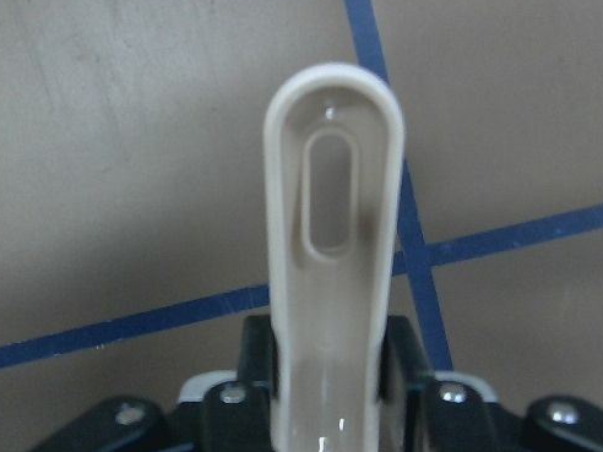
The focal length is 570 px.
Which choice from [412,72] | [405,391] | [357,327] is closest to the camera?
[405,391]

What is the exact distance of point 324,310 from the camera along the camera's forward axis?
0.519ft

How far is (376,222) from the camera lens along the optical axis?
148 mm

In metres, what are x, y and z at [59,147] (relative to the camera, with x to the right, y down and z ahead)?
(-0.104, -0.034, 0.241)

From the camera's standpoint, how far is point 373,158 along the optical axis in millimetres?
149

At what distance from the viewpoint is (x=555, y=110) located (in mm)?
231

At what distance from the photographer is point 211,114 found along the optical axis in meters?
0.240

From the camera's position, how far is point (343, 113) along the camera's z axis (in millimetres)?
145

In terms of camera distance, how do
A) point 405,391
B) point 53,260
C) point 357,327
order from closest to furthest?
point 405,391 < point 357,327 < point 53,260

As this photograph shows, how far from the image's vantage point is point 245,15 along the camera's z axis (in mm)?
230

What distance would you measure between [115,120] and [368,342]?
0.498ft

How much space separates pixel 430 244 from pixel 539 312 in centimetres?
5.7

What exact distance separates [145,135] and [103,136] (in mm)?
18

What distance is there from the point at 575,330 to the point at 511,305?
31mm

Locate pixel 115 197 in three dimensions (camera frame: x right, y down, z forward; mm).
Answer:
(-81, -12, 246)

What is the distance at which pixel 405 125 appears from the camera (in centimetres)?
23.5

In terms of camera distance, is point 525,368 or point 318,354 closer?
point 318,354

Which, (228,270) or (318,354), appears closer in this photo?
(318,354)

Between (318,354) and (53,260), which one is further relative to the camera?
(53,260)

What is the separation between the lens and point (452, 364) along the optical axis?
9.94 inches

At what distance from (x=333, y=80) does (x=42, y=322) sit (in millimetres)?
192

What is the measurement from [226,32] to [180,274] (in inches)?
4.16

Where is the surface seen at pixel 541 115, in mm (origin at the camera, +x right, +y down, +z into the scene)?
(97, -45, 231)
